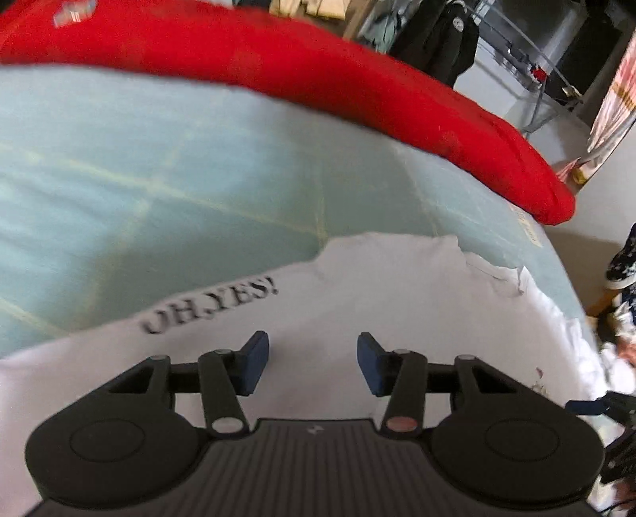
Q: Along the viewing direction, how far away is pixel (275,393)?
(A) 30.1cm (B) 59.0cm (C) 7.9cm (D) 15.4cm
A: D
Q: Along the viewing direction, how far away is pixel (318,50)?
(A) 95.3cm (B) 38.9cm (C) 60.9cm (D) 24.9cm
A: B
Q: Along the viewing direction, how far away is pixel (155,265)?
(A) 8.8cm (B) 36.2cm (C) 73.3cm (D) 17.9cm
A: D
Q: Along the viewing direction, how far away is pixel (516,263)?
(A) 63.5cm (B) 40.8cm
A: B
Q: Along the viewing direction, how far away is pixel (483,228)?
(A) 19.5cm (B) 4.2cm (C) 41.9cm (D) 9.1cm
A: C
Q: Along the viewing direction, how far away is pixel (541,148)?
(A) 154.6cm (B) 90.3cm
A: A
